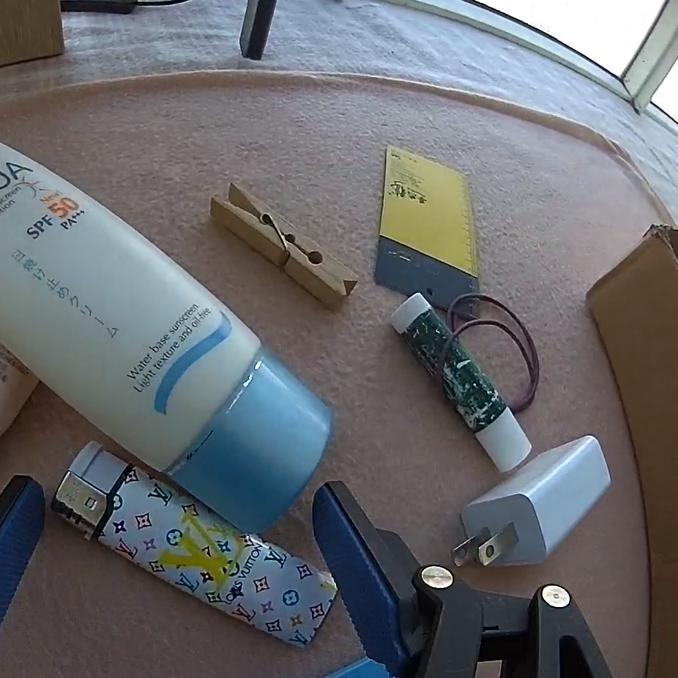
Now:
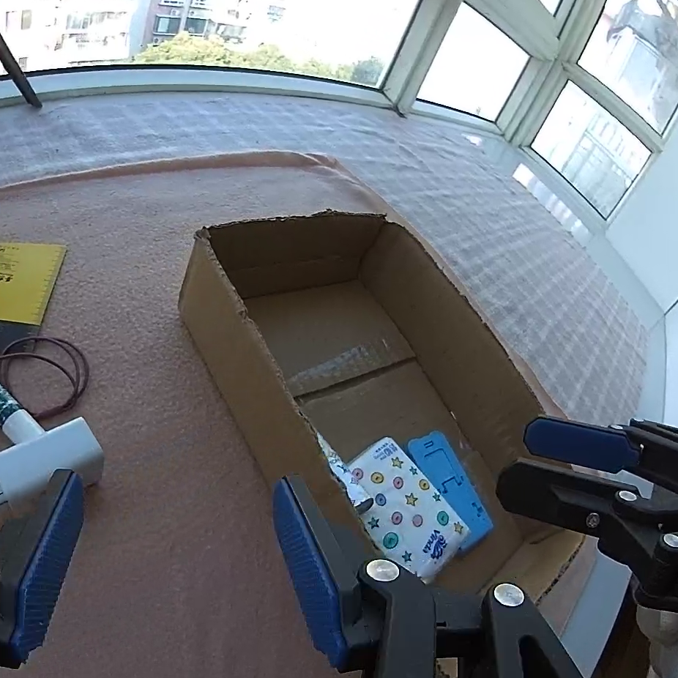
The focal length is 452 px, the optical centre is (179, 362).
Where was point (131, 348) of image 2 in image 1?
[560, 335]
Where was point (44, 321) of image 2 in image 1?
[478, 274]
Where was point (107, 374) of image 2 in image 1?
[548, 364]
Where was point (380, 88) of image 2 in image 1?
[621, 77]
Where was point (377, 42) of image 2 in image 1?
[626, 31]
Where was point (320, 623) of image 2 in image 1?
on the gripper
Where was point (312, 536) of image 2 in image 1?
on the gripper
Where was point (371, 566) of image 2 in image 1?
on the gripper
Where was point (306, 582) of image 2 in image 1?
on the gripper
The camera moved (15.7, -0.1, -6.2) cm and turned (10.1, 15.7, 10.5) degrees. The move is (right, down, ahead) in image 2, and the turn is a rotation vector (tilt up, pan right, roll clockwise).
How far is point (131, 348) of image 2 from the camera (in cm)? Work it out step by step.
In image 1: (560, 335)
Lens distortion: too large to triangulate
Depth ≈ 26.4 cm
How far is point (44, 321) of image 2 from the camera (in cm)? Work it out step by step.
In image 1: (478, 274)
Lens distortion: too large to triangulate
Depth ≈ 26.3 cm
